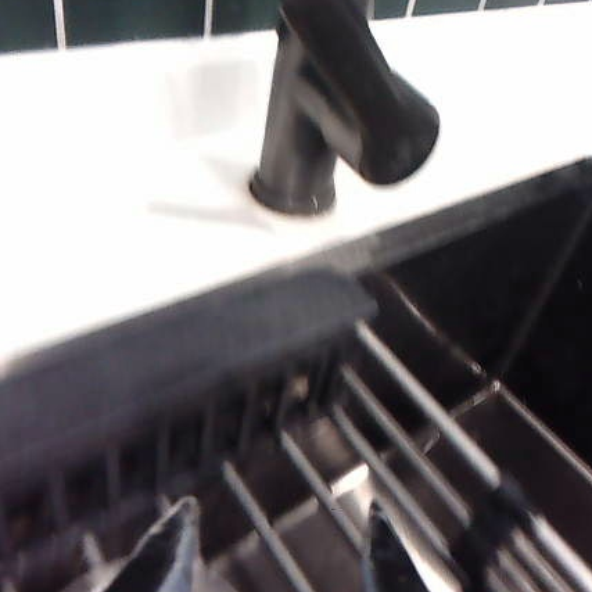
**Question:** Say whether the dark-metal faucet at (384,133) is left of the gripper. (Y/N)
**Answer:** N

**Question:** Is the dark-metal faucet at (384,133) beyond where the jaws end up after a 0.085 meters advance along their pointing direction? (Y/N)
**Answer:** Y

